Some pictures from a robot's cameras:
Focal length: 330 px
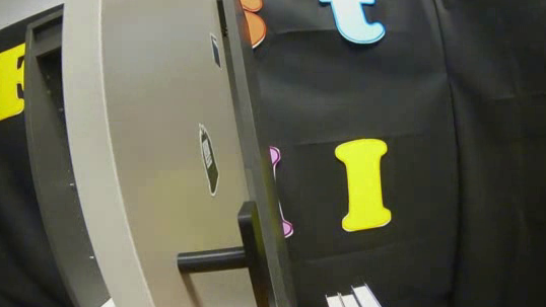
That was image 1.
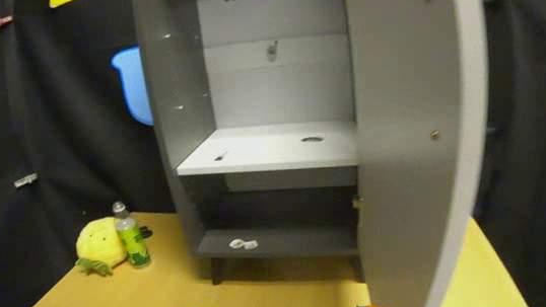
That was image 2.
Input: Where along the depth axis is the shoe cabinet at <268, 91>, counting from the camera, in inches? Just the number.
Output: 30.1
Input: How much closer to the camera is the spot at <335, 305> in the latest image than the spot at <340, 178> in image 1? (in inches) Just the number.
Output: 14.2
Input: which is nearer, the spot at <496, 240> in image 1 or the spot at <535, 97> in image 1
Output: spot at <535, 97> in image 1
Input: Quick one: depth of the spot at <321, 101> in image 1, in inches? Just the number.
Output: 37.0
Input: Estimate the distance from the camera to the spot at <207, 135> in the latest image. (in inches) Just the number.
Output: 28.7
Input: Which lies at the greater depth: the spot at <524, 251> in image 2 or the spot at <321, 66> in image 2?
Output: spot at <524, 251> in image 2
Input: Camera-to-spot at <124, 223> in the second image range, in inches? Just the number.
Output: 28.2
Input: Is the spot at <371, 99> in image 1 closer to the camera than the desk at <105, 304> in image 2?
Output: nope
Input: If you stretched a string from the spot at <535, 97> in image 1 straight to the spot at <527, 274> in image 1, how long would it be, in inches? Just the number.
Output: 22.8
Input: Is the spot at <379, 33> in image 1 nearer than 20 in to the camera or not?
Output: nope
